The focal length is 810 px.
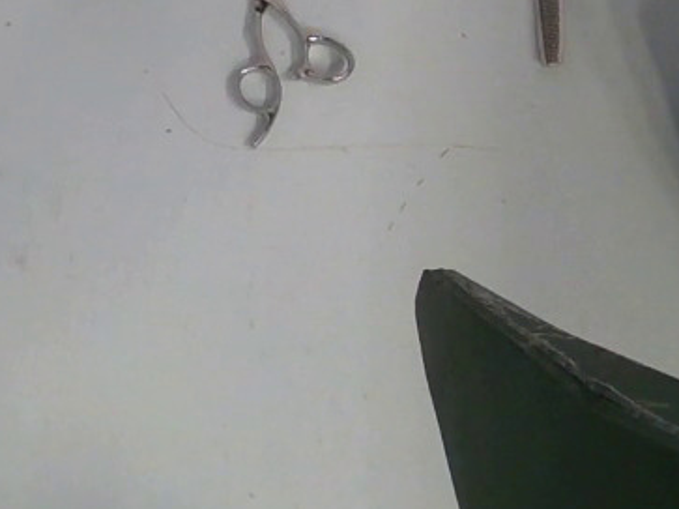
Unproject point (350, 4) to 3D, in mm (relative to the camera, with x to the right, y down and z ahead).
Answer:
(5, -129, 415)

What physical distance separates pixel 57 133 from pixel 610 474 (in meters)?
0.339

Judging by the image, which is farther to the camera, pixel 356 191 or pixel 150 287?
pixel 356 191

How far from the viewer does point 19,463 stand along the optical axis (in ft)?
1.091

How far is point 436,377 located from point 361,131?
0.260m

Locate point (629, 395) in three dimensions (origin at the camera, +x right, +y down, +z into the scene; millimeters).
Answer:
(31, 15, 95)

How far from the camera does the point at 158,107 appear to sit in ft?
1.265

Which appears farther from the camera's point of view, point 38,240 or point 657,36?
point 657,36

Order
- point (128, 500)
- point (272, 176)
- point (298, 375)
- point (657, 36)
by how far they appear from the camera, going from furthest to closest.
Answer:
point (657, 36) → point (272, 176) → point (298, 375) → point (128, 500)

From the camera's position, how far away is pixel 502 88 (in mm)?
411

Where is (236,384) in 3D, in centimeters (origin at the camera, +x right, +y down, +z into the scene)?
(-4.6, 5.7, 35.5)

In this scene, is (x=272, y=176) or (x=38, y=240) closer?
(x=38, y=240)

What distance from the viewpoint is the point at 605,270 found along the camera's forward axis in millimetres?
391

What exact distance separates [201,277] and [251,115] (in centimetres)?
8.5

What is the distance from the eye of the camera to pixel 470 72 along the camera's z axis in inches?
16.20

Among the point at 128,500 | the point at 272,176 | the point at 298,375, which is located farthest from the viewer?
the point at 272,176

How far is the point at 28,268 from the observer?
1.166ft

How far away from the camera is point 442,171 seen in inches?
15.54

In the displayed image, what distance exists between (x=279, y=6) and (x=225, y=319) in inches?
6.40

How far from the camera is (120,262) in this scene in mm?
362

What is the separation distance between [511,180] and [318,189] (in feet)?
0.297

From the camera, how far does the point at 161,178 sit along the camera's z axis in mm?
376

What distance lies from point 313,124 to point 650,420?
31.8cm
